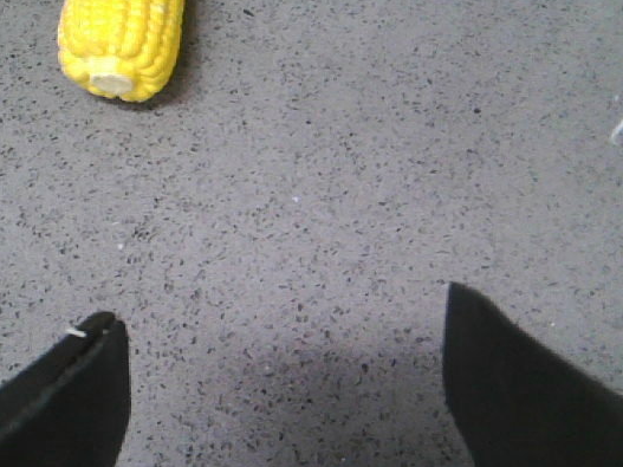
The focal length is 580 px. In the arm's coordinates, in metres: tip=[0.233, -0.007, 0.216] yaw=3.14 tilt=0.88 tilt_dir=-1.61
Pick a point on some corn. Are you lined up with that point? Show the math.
Corn: pixel (121, 21)
Going straight down, the gripper lands at: (283, 430)
Error right in the image ≈ -0.065 m
Error up in the image ≈ 0.151 m
Image right, in the arm's axes = (cos(yaw), sin(yaw)) = (cos(3.14), sin(3.14)) = (-1.000, 0.002)
Image up, in the arm's axes = (-sin(yaw), cos(yaw)) = (-0.002, -1.000)
Move = error right · image right + error up · image up = -0.065 · (-1.000, 0.002) + 0.151 · (-0.002, -1.000) = (0.065, -0.151) m
Target = tip + move = (0.233, -0.007) + (0.065, -0.151) = (0.298, -0.158) m
Length of the move = √(0.065² + (-0.151)²) = 0.164 m
Lined up (within 0.02 m)? 0.164 ≥ 0.02, so no
